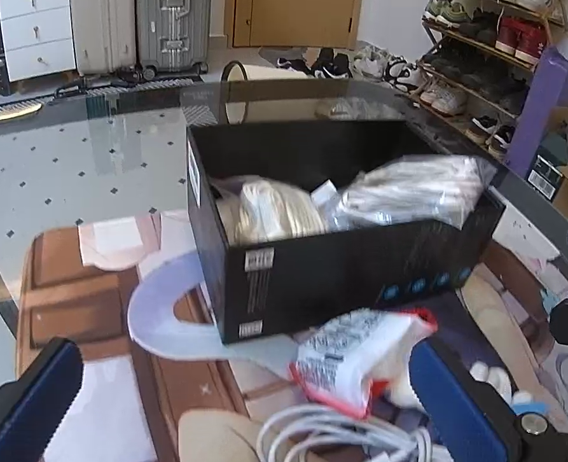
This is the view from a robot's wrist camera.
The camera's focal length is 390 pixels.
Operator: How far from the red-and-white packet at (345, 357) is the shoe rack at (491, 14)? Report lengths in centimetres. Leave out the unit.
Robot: 179.7
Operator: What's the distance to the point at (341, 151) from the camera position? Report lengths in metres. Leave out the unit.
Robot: 0.291
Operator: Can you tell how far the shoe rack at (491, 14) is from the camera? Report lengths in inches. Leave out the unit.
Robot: 53.3
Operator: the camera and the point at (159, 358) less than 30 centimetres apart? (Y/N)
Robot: Y.
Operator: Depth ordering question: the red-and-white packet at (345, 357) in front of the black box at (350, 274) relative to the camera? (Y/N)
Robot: Y.
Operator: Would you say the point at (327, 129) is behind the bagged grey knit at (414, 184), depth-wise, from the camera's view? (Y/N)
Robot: Y.
